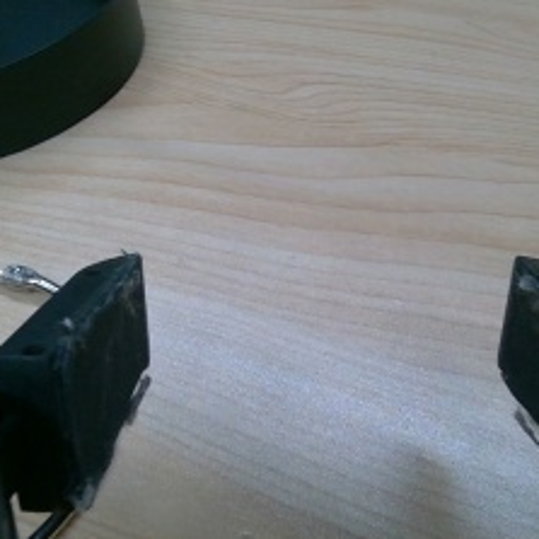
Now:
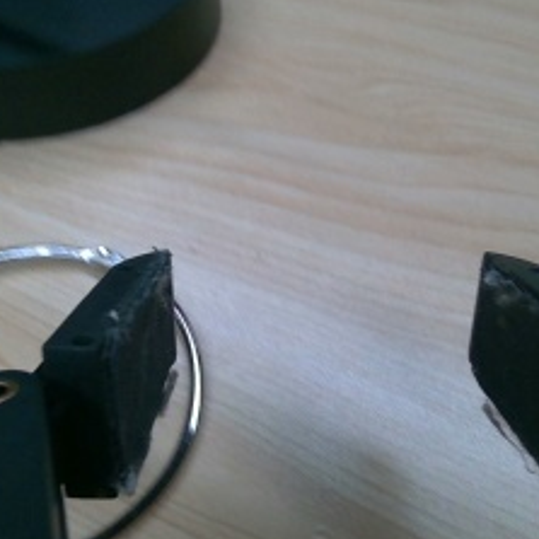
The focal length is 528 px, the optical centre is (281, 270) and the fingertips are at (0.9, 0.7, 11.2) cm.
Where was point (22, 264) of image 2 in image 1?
out of view
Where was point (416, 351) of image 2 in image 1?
[344, 340]
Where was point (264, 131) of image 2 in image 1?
[187, 141]
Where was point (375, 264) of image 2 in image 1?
[300, 258]
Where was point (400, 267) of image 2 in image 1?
[325, 258]
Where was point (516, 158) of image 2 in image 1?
[441, 143]
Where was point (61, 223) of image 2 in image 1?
out of view
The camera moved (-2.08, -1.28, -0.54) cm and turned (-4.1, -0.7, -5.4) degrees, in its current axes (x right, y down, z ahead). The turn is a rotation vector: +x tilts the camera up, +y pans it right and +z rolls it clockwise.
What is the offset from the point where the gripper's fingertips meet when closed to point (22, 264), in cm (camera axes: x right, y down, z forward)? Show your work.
In image 1: out of view, so can't triangulate
Estimated depth ~ 15.9 cm
Right of the camera = (x - centre x) * depth / focal length = (22 - 281) * 15.9 / 528 = -7.8 cm
Down from the camera = (y - centre y) * depth / focal length = (264 - 270) * 15.9 / 528 = -0.2 cm
From the fingertips = (right, down, depth) - fingertips = (-7.8, -0.2, 15.9) - (0.9, 0.7, 11.2) = (-8.7, -0.9, 4.7) cm
Between the fingers? no
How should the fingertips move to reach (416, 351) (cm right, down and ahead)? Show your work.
In image 1: (344, 340)
Lens distortion: small
With the camera's turn undone = (344, 340) rotated by (4.1, 0.7, 5.4) degrees = (345, 308)
Shift in x = 345 - 416 = -71 px
Pixels from centre = 345 - 281 = 64 px
Depth = (focal length * move right - pixels from centre * move ahead) / shift = (528 * (-2.08) - 64 * (-0.54)) / (-71) = (-1098.24 - (-34.56)) / (-71) = -1063.68 / (-71) = 15.0 cm
Right of the camera = (x - centre x) * depth / focal length = (416 - 281) * 15.0 / 528 = 3.8 cm
Down from the camera = (y - centre y) * depth / focal length = (351 - 270) * 15.0 / 528 = 2.3 cm
From the fingertips = (right, down, depth) - fingertips = (3.8, 2.3, 15.0) - (0.9, 0.7, 11.2) = (2.9, 1.6, 3.8) cm
Between the fingers? no
